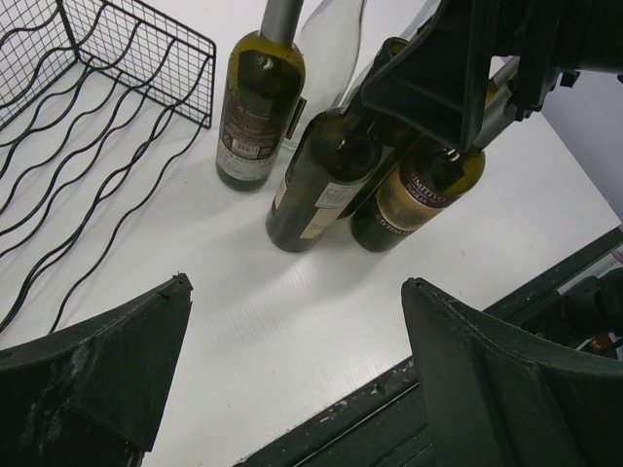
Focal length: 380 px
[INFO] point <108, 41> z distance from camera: 53.9cm
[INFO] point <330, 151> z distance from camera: 32.7cm
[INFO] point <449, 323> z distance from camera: 9.9cm
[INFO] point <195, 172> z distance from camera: 50.1cm
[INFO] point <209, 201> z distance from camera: 49.0cm
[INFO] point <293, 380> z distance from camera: 43.6cm
